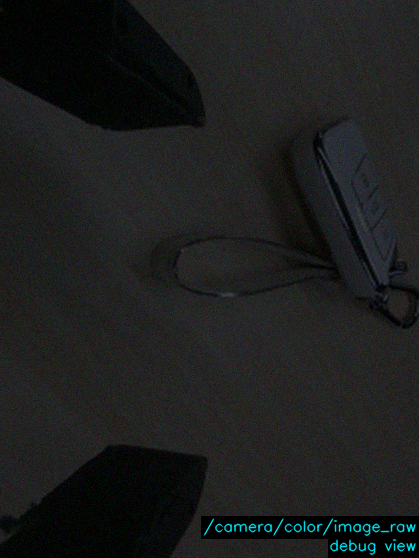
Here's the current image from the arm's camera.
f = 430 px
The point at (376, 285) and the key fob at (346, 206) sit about 3 centimetres from each other.
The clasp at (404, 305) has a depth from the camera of 22 centimetres.
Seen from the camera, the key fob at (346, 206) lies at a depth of 15 centimetres.
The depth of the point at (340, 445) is 21 centimetres.
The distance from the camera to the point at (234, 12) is 15 centimetres.
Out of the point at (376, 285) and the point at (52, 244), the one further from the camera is the point at (376, 285).
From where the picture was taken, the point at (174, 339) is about 15 centimetres away.
